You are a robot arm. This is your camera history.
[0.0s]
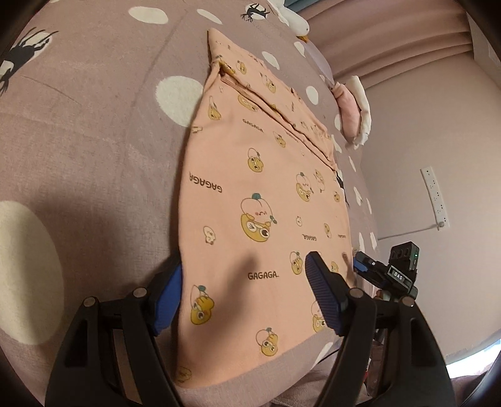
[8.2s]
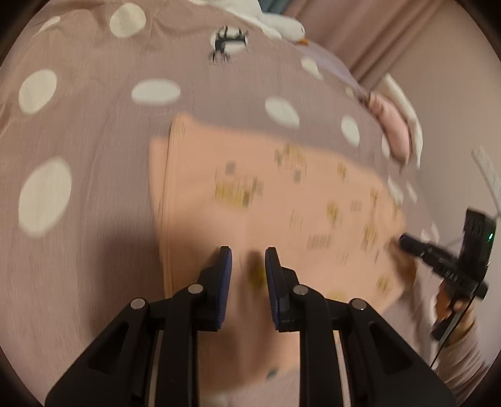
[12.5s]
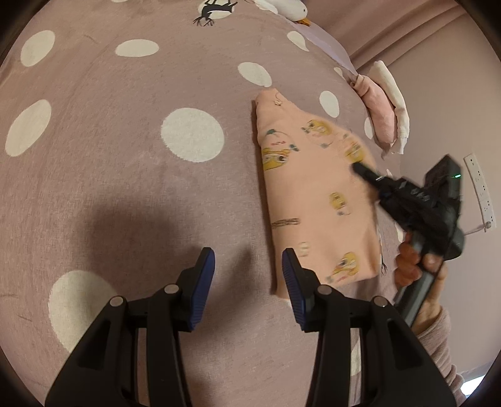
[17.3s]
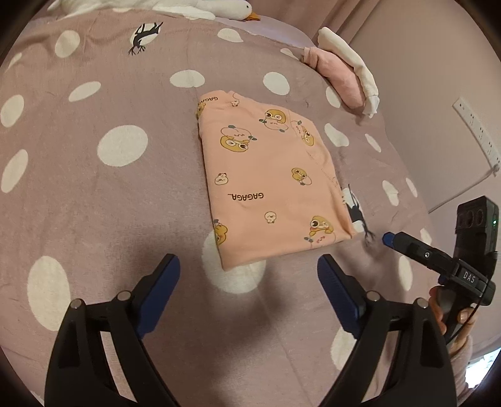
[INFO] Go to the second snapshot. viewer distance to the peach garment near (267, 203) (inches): 6.6
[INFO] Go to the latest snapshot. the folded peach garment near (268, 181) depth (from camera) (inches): 8.0
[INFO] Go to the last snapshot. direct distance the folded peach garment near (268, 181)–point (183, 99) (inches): 7.6
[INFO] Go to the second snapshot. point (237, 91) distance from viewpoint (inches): 10.3
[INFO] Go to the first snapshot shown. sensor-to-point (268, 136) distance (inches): 9.1
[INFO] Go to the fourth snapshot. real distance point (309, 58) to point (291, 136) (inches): 13.0
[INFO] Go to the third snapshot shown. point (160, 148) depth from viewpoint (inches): 5.9
